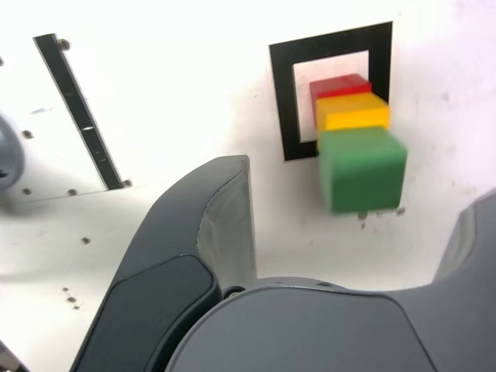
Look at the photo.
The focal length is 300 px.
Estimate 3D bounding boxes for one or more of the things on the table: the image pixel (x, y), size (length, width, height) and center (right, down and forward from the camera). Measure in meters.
red cube: [349, 84], [0.047, 0.019, 0.040], [0.068, -0.078, 0.242] m

